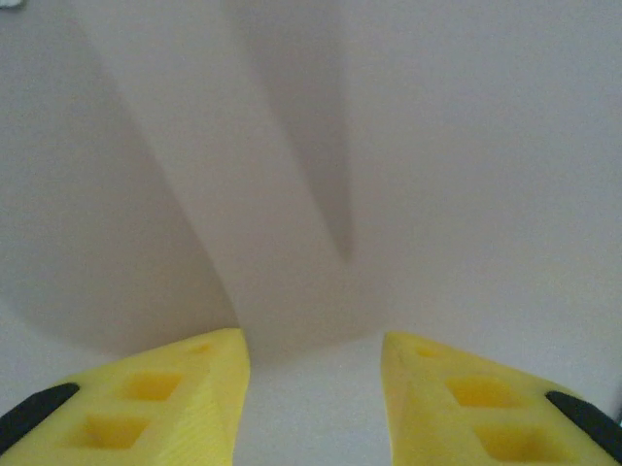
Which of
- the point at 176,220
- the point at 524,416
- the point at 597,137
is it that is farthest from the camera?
the point at 597,137

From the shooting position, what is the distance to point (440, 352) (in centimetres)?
7.8

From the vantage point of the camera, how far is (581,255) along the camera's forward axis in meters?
0.11

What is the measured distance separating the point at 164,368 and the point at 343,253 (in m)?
0.04

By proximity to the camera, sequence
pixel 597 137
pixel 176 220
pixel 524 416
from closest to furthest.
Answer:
pixel 524 416
pixel 176 220
pixel 597 137

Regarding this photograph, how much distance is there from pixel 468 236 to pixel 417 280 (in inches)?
0.70

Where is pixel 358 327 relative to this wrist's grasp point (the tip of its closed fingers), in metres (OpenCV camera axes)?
(0.011, -0.005, 0.002)

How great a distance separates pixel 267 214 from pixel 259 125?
0.02 meters

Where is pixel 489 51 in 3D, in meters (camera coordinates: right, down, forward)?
(0.042, -0.042, 0.088)

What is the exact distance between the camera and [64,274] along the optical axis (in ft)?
0.25

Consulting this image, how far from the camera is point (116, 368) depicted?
0.07 m

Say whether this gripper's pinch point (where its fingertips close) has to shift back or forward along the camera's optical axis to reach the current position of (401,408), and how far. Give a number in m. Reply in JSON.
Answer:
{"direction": "back", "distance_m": 0.020}

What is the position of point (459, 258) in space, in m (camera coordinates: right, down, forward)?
(0.039, 0.007, 0.100)

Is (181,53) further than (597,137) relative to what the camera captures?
No

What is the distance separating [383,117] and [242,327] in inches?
2.27

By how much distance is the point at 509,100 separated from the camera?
0.304ft

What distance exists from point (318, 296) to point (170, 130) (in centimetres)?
4.9

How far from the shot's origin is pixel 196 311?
0.277 feet

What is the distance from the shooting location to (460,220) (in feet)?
0.32

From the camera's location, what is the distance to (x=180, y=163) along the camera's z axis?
0.08 meters

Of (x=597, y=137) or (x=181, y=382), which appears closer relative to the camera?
(x=181, y=382)

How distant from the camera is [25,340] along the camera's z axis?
0.250 ft

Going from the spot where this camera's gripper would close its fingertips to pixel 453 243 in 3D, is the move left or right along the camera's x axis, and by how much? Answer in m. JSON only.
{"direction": "right", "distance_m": 0.036}

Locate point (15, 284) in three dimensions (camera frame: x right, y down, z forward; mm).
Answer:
(-57, 10, 73)

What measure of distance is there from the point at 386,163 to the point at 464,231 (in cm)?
2.9

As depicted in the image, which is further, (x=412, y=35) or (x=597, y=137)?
(x=597, y=137)

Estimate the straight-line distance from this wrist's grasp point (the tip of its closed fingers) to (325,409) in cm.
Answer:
1.9
